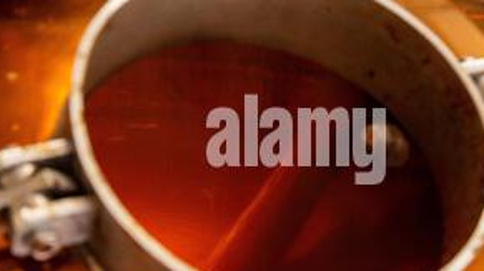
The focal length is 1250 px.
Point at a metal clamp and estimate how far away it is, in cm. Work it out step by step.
Position in the image: (40, 200)
Endpoints: (17, 147), (60, 251)
Size in the image = √((60 − 17)² + (251 − 147)²) = 113 px
Physical size ≈ 9.8 cm
Distance from the camera = focal length × physical size ÷ size in the image = 1250 × 9.8 ÷ 113 = 108.4 cm
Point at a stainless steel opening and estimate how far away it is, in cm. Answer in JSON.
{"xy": [340, 49], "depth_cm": 129.3}
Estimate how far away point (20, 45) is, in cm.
122.2
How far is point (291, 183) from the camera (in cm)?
132.1
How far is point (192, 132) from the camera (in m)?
1.292
